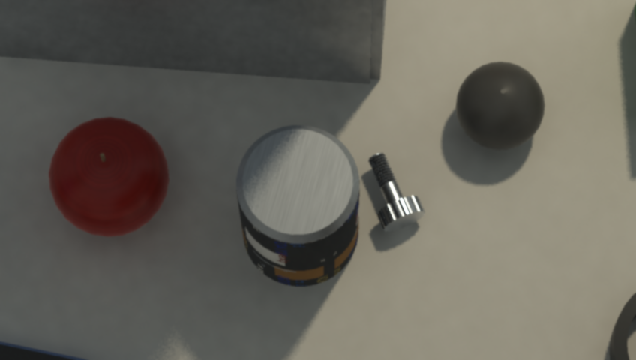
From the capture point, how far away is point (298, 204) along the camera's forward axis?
1406 mm

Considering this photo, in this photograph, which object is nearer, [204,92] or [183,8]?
[183,8]

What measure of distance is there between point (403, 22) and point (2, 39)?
0.263m

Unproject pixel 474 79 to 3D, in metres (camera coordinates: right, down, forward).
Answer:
(0.099, -0.063, 1.494)

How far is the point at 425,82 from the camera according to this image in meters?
1.545

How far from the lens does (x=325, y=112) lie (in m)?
1.539

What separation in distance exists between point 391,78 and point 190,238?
169mm

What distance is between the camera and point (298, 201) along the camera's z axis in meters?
1.406

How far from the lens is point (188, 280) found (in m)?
1.506

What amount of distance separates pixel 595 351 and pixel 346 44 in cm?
24.9

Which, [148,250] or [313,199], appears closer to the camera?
[313,199]

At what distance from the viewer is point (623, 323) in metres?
1.470

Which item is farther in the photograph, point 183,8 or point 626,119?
point 626,119

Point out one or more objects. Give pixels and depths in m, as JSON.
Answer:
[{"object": "can", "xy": [298, 205], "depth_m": 1.406}, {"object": "ball", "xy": [499, 106], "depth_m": 1.481}]

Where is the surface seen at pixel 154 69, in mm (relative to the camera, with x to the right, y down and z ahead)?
(-107, -73, 1549)

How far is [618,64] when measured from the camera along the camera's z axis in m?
1.547

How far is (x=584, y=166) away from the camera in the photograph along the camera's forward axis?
1526mm

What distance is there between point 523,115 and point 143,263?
25.9 centimetres
